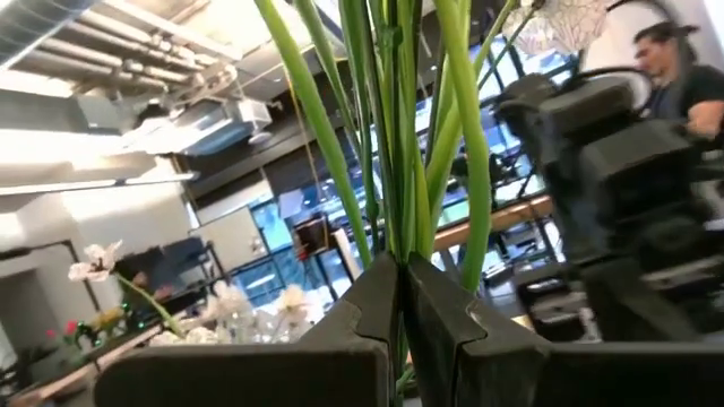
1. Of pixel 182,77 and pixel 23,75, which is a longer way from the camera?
pixel 182,77
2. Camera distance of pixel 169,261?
3.43 m
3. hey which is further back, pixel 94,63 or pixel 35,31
pixel 94,63
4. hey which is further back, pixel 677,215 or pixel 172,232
pixel 172,232
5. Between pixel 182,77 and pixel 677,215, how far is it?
3.99 m
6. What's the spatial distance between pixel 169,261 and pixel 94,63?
1.76 m
